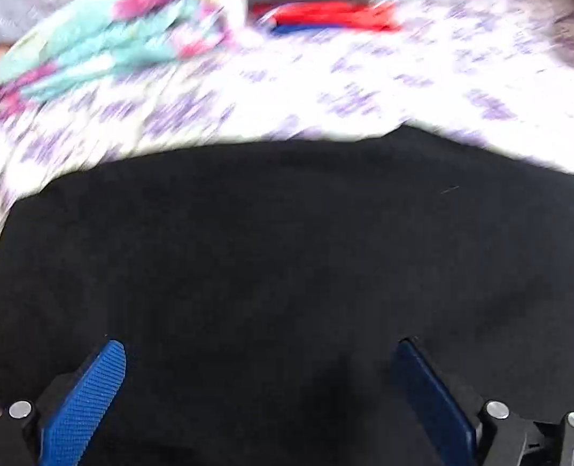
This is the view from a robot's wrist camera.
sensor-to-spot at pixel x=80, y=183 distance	0.173 m
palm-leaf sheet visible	no
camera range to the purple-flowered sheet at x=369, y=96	0.285 m
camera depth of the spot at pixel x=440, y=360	0.127 m
